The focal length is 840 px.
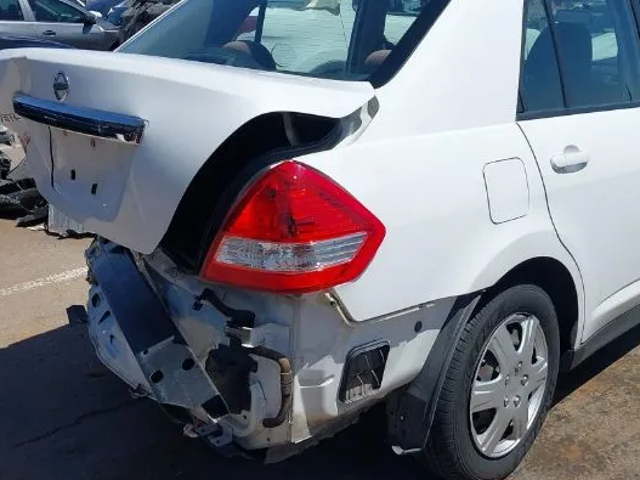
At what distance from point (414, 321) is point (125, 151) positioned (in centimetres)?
100

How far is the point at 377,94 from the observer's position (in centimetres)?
247

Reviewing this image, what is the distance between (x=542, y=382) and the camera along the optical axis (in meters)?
3.13

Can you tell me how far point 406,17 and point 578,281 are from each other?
1.16m

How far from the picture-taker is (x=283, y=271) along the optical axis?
226 centimetres

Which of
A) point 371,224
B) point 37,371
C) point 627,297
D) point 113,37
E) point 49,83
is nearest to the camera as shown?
point 371,224

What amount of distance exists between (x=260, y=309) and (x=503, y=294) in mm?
879

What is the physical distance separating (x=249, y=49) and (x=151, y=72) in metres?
0.75

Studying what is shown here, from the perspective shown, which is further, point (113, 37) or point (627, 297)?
point (113, 37)

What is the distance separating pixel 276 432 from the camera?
245 centimetres

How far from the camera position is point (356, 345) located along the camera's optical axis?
95.0 inches

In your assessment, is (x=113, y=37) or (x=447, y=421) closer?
(x=447, y=421)

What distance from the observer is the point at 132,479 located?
319cm

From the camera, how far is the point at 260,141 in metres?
2.62

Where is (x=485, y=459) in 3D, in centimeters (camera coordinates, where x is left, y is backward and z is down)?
(-58, -292, 77)

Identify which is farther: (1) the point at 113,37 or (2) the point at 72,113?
(1) the point at 113,37

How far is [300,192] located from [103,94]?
0.77 metres

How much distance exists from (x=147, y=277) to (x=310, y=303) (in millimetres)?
775

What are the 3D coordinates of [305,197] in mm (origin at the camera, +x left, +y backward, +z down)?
(38, -2257, -114)

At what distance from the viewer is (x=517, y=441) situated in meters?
3.06

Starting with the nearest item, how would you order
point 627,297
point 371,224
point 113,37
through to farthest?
point 371,224 < point 627,297 < point 113,37

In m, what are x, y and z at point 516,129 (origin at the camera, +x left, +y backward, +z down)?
(-0.66, -2.78, -0.37)

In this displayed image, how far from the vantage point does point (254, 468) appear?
325cm
